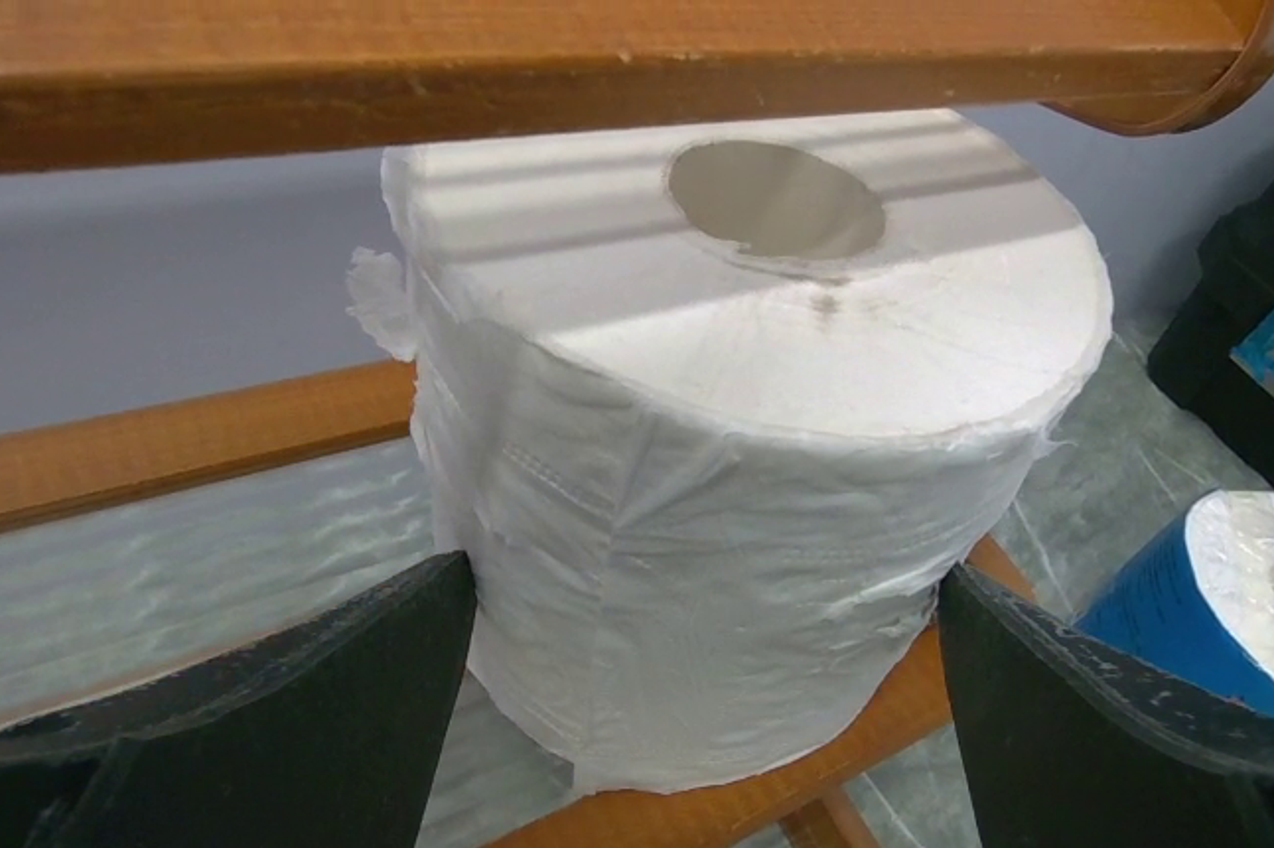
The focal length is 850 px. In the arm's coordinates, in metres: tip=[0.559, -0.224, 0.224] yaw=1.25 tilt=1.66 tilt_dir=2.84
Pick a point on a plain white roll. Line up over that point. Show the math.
Plain white roll: pixel (754, 324)
Where the gripper would land: (702, 578)
Gap right in the picture ≈ -0.004 m
Gap up in the picture ≈ -0.003 m
Picture right, in the arm's axes = (cos(yaw), sin(yaw)) = (cos(1.25), sin(1.25)) = (0.315, 0.949)
Picture up, in the arm's axes = (-sin(yaw), cos(yaw)) = (-0.949, 0.315)
Move = gap right × picture right + gap up × picture up = -0.004 × (0.315, 0.949) + (-0.003) × (-0.949, 0.315) = (0.002, -0.005) m
Goal = tip + move = (0.559, -0.224) + (0.002, -0.005) = (0.561, -0.229) m
Distance to move = √(0.002² + (-0.005)²) = 0.005 m
Lined up already (within 0.02 m)? 0.005 < 0.02, so yes
